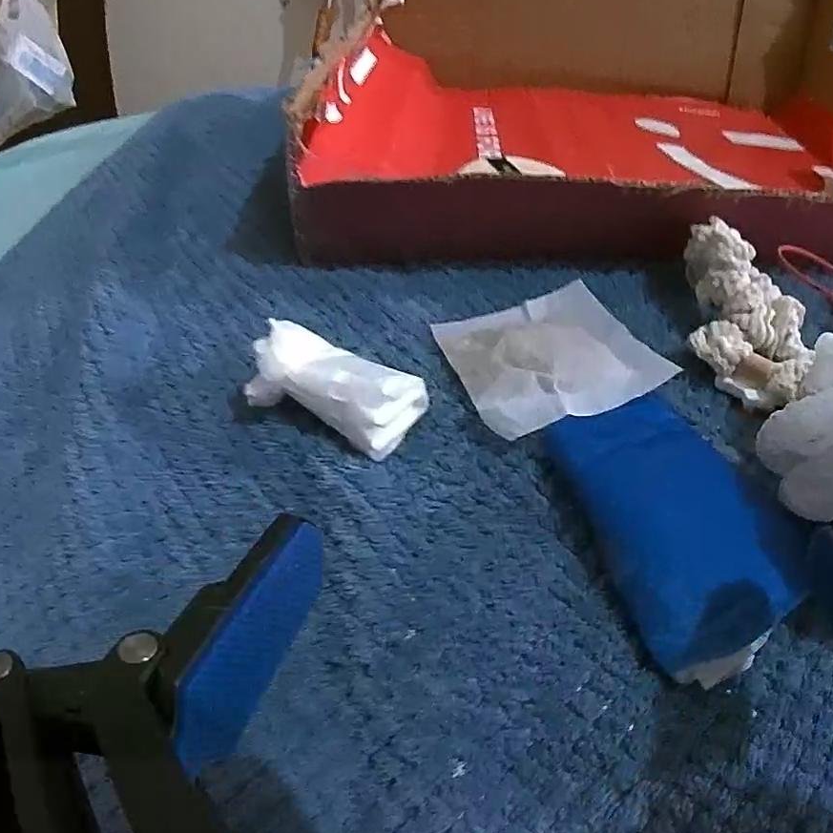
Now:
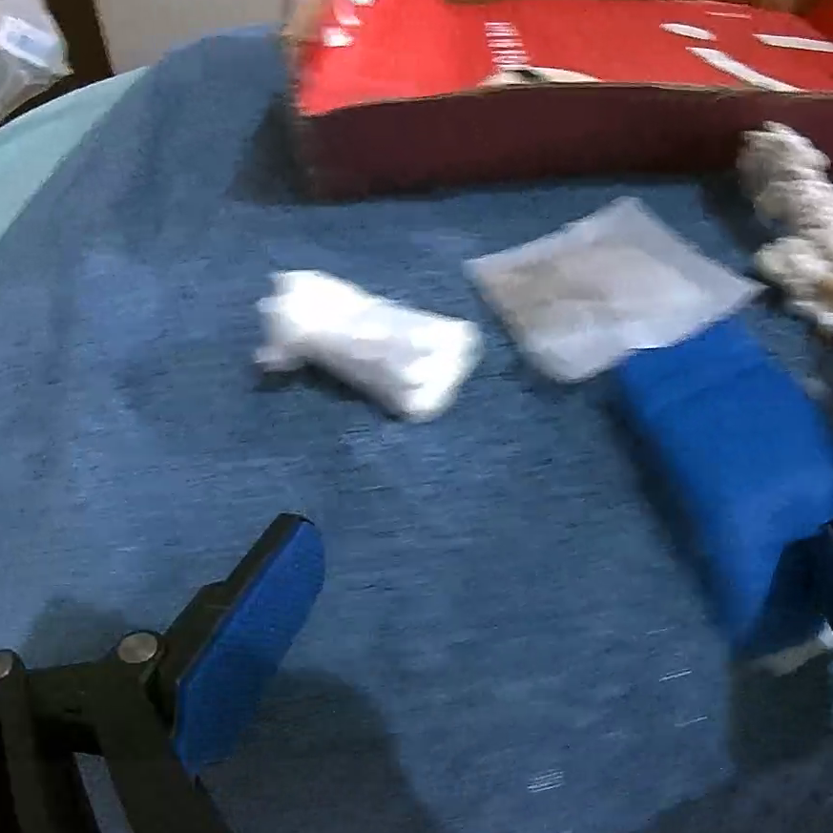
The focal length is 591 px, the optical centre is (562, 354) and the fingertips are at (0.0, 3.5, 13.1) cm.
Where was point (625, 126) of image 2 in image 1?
[581, 217]
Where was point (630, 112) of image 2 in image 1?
[586, 204]
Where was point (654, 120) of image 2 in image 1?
[608, 213]
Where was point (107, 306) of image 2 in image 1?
[107, 332]
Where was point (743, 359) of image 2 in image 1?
[668, 425]
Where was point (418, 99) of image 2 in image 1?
[399, 180]
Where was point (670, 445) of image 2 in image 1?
[598, 493]
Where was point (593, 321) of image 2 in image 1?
[536, 387]
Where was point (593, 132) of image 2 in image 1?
[552, 220]
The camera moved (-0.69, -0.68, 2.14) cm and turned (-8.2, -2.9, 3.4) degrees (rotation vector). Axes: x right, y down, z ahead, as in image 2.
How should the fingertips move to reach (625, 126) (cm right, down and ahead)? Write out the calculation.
Same point in image 1: (581, 217)
Lens distortion: too large to triangulate
Depth by eye ≈ 18.2 cm
Right of the camera ≈ 2.1 cm
Down from the camera ≈ -7.5 cm
From the fingertips = (right, down, depth) - fingertips = (2.1, -7.5, 18.2) - (0.0, 3.5, 13.1) = (2.1, -11.0, 5.1) cm
Between the fingers? no
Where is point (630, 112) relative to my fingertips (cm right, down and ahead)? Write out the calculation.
Same point in image 1: (586, 204)
Lens distortion: too large to triangulate
Depth by eye ≈ 17.6 cm
Right of the camera ≈ 2.2 cm
Down from the camera ≈ -7.7 cm
From the fingertips = (right, down, depth) - fingertips = (2.2, -7.7, 17.6) - (0.0, 3.5, 13.1) = (2.2, -11.2, 4.5) cm
Between the fingers? no
